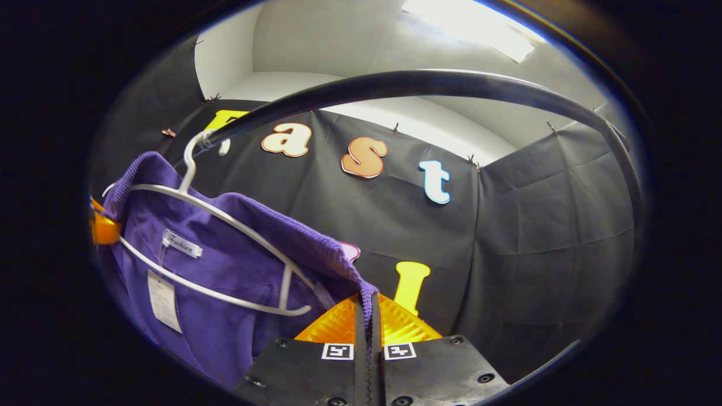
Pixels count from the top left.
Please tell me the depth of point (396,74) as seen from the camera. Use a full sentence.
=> The distance between the lens and point (396,74) is 6.6 cm.
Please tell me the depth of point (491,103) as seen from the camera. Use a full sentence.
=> The distance between the lens and point (491,103) is 139.3 cm.
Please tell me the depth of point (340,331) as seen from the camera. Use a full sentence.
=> The distance between the lens and point (340,331) is 7.8 cm.
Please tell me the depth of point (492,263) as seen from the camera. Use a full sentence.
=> The distance between the lens and point (492,263) is 67.9 cm.
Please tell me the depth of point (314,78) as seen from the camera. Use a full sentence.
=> The distance between the lens and point (314,78) is 150.4 cm.
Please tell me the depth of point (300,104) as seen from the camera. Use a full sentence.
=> The distance between the lens and point (300,104) is 8.7 cm.
